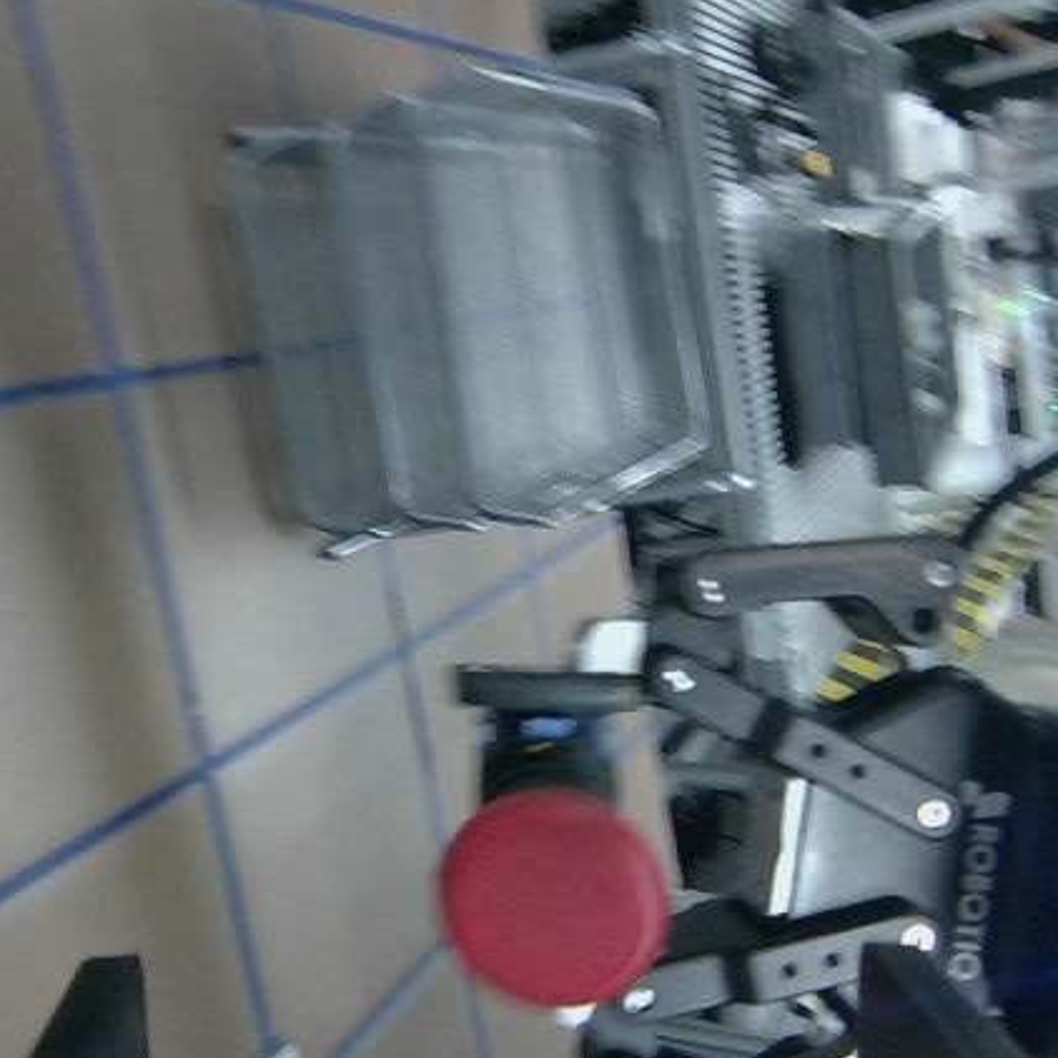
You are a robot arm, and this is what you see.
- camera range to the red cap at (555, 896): 0.209 m
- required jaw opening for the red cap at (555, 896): 0.040 m
